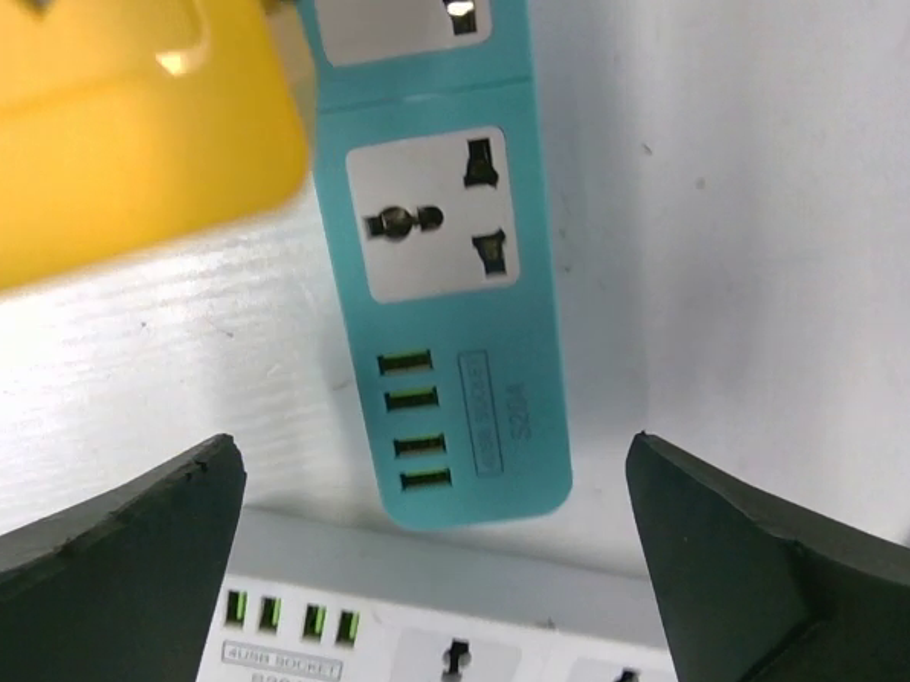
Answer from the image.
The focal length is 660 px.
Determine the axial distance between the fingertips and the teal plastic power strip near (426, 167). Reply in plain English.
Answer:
The approach-axis offset between the TCP and the teal plastic power strip near (426, 167) is 0.039m.
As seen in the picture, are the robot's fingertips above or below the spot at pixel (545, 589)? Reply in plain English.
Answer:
In the picture, the robot's fingertips are above the spot at pixel (545, 589).
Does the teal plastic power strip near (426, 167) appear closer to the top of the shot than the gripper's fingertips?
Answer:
Yes.
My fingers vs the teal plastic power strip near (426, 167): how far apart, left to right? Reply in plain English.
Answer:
Centering the tool tip on the teal plastic power strip near (426, 167) calls for a sideways translation of 0.002m left.
